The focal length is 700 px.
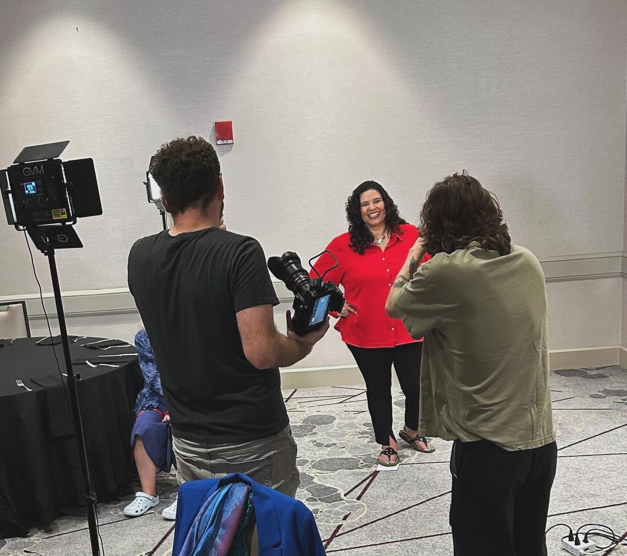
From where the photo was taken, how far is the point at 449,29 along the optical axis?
4949 mm

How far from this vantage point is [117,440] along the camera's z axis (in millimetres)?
3516

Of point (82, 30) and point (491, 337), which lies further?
point (82, 30)

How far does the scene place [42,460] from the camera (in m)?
3.25

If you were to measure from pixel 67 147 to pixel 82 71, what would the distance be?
54 centimetres

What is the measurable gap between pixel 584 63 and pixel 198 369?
14.1 feet

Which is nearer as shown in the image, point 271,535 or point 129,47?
point 271,535

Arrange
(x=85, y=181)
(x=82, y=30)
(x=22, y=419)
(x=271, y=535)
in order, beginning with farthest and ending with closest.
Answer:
(x=82, y=30), (x=22, y=419), (x=85, y=181), (x=271, y=535)

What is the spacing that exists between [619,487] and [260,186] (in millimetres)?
3042

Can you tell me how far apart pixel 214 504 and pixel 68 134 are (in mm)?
4204

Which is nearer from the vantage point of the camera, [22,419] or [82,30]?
[22,419]

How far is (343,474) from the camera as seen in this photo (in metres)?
3.66

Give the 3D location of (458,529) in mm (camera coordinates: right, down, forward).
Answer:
(411, 712, 1991)

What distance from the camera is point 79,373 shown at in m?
3.40

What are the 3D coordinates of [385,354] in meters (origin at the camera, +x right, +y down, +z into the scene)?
(0.38, 0.40, 3.68)

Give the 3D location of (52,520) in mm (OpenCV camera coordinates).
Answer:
(-1230, 1142, 3307)

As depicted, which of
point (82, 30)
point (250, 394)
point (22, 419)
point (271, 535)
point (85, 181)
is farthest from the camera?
point (82, 30)

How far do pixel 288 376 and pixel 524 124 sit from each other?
252 centimetres

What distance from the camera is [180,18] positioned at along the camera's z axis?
4902mm

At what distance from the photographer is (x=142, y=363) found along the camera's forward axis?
141 inches

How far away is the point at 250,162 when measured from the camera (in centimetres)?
506

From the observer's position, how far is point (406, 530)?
302 centimetres

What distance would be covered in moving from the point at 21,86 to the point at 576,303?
4349 millimetres
